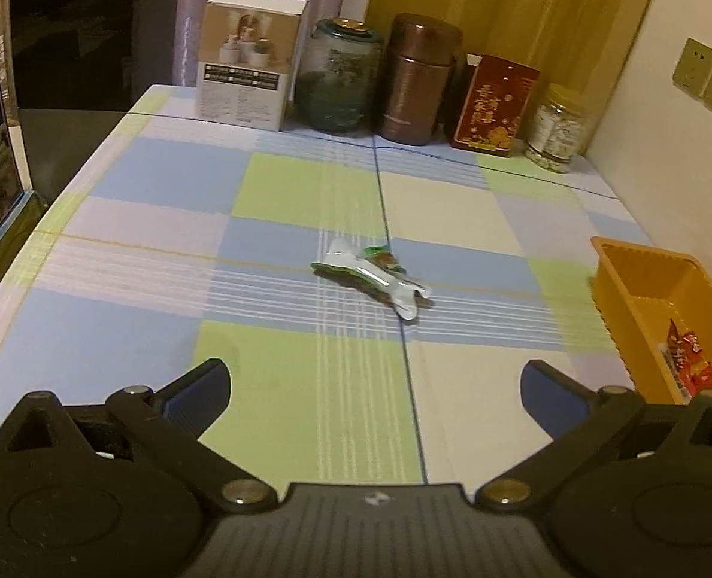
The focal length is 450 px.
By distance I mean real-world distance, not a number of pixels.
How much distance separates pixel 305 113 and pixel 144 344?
0.451 metres

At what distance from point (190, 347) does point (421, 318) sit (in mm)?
212

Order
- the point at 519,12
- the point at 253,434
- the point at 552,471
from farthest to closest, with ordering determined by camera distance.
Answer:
the point at 519,12, the point at 253,434, the point at 552,471

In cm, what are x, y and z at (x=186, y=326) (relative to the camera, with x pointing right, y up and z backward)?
(-14.3, -3.3, -35.9)

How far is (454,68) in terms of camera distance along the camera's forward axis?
0.624m

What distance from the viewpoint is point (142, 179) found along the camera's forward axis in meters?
0.486

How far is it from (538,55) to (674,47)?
0.260m

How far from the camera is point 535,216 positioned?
1.974ft

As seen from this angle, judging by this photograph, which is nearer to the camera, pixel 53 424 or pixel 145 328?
pixel 53 424

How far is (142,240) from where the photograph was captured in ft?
1.367

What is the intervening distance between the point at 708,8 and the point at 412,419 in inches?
30.13

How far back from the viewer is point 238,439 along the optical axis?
301 millimetres

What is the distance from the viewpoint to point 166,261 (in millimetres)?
403

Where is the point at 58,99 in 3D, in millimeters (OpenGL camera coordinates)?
(-629, 379, -724)

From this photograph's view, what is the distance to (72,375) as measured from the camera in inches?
11.67

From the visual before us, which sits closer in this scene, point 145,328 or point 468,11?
point 145,328

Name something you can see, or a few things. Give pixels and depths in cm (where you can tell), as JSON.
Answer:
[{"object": "red box", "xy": [493, 107], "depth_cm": 65.1}, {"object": "glass jar", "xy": [341, 80]}, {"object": "orange tray", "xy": [646, 253], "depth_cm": 47.7}, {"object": "white box", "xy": [251, 62], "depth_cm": 54.8}, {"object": "brown canister", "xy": [418, 80], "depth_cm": 61.3}, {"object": "yellow-lidded jar", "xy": [559, 128], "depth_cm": 67.5}]

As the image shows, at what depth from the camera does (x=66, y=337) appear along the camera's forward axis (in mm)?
318
